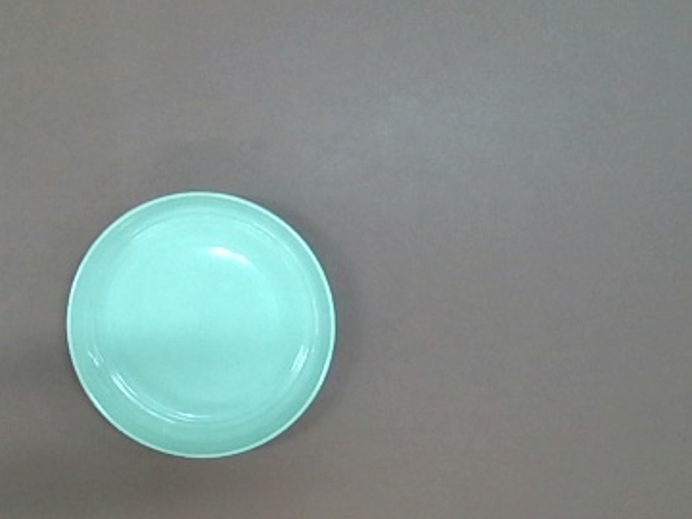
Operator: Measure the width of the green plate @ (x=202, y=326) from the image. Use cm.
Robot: 20.0 centimeters or so.
